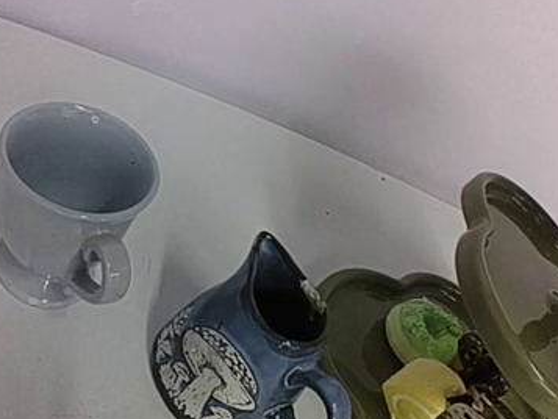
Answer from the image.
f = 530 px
- What's nearer the camera in this picture, the yellow cake at (419,402) or the green donut at (425,330)?
- The yellow cake.
- How much greater is the camera distance to the surface at (530,222) than to the blue jug at (247,347)?
- About 145 millimetres.
- depth from camera for the surface at (418,42)
- About 540 millimetres.
- Is the surface at (200,257) further away from the camera than the surface at (146,168)?
- Yes.
- What's the z-distance of the surface at (490,127) from the camera?
- About 618 millimetres.
- From the camera's point of view, which is nearer: the surface at (274,108) or the surface at (136,325)?
- The surface at (136,325).
